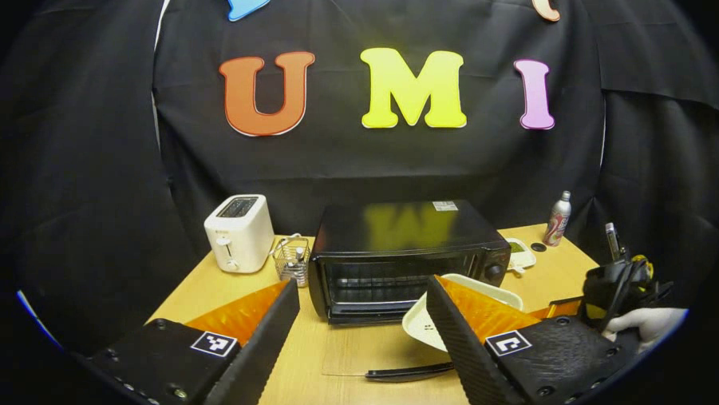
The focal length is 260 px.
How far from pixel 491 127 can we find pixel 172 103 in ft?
3.34

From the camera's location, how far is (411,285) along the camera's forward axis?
0.46 m

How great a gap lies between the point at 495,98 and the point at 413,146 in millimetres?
331

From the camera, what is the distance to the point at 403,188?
2.393ft

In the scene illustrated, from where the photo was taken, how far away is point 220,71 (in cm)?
58.3

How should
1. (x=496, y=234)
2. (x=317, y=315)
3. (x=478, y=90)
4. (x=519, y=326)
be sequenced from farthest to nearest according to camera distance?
1. (x=478, y=90)
2. (x=317, y=315)
3. (x=496, y=234)
4. (x=519, y=326)

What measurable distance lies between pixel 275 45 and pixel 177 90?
0.36m

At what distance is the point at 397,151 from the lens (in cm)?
69.7

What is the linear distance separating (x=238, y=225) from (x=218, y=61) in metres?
0.56

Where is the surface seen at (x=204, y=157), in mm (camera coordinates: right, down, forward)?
(-476, -142, 665)

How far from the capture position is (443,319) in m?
0.11

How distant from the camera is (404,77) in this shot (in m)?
0.64

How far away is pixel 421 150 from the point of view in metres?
0.70

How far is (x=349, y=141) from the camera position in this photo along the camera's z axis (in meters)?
0.68

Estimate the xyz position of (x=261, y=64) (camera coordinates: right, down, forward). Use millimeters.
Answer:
(-290, -443, 593)

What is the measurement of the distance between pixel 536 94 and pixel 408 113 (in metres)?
0.47

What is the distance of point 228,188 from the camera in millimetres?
704

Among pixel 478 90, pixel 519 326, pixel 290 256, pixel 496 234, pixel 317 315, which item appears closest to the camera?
pixel 519 326

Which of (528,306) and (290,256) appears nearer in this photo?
(528,306)

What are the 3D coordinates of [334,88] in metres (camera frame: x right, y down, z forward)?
(-0.071, -0.356, 0.636)

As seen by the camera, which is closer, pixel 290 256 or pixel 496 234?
pixel 496 234

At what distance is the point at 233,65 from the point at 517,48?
0.94 metres
